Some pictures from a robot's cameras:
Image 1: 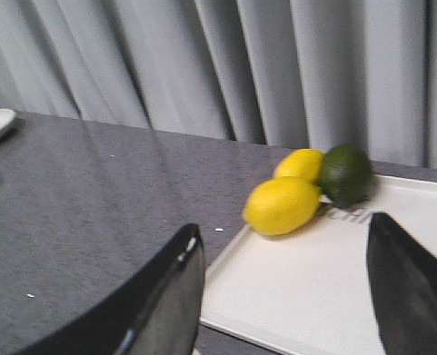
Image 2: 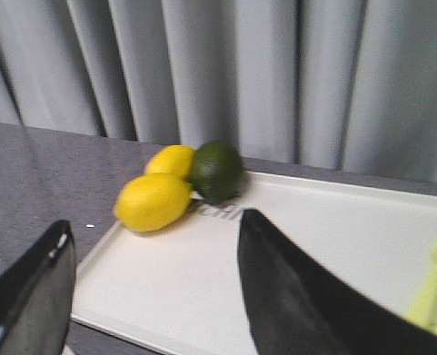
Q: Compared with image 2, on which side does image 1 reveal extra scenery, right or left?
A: Left.
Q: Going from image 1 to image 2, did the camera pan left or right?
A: Right.
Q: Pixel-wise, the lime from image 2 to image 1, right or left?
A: Right.
